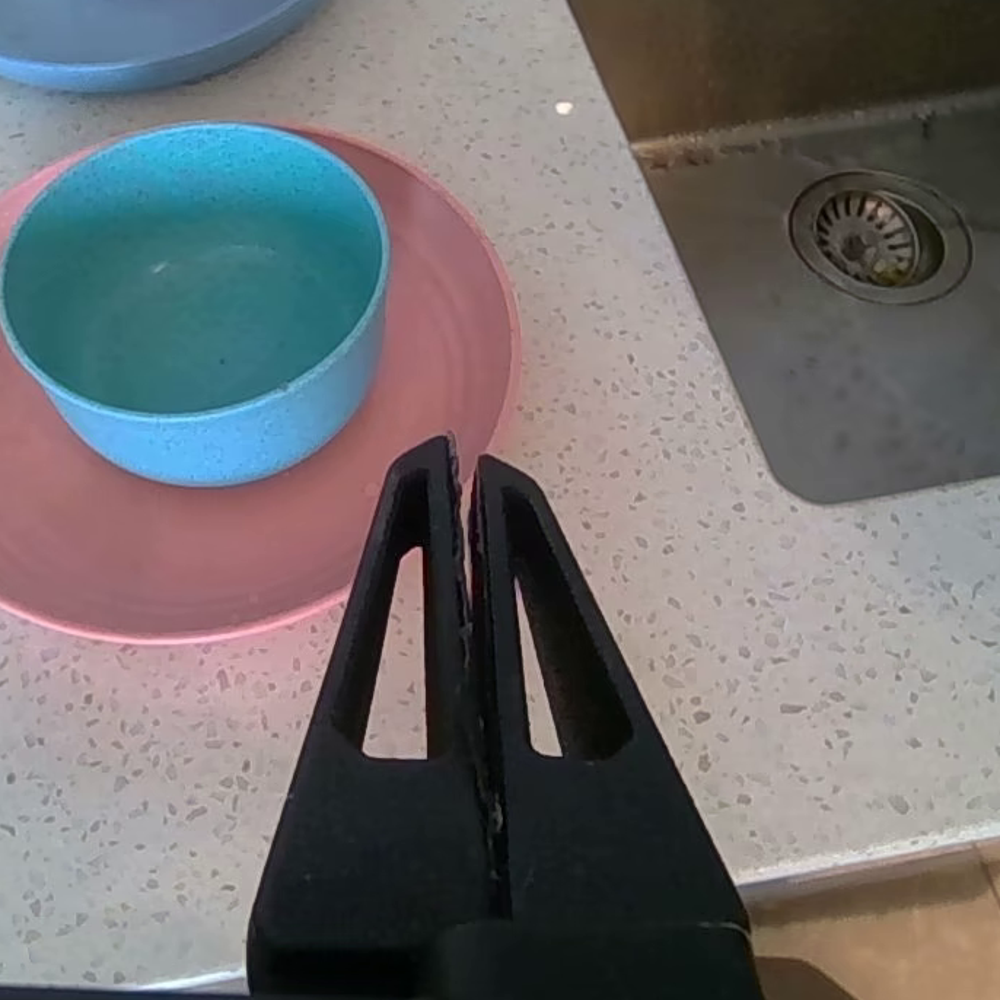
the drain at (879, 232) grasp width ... 4.1 in
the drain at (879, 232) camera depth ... 22.0 in
